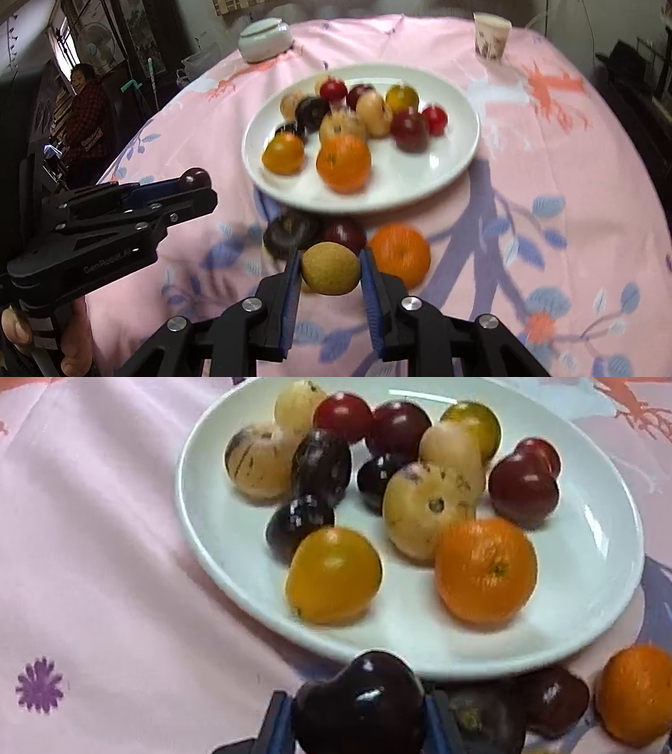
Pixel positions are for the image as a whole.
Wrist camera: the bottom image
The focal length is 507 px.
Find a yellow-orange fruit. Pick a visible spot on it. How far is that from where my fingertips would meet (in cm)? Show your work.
Where the fingertips would meet: at (354, 708), depth ≈ 13.1 cm
Yellow-orange fruit: at (334, 575), depth ≈ 20.3 cm
Ahead = object depth - fingertip depth = 20.3 - 13.1 = 7.2 cm
Right of the fingertips ≈ -0.8 cm
Down from the fingertips ≈ -3.5 cm
Total distance = sqrt(ahead^2 + right^2 + down^2) = sqrt(7.2^2 + (-0.8)^2 + (-3.5)^2) = 8.0 cm
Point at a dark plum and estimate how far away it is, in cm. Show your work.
Position in the image: (362, 717)
Edge pixels: (305, 753), (424, 689)
Size in pixels = sqrt((424 - 305)^2 + (753 - 689)^2) = 135 px
Actual size ≈ 3.1 cm
Depth = focal length * actual size / size in pixels = 507 * 3.1 / 135 = 11.6 cm
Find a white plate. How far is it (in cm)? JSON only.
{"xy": [603, 556], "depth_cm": 25.5}
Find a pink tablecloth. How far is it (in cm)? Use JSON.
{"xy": [29, 565], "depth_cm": 23.1}
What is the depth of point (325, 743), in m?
0.109
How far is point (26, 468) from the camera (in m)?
0.279
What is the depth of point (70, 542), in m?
0.244
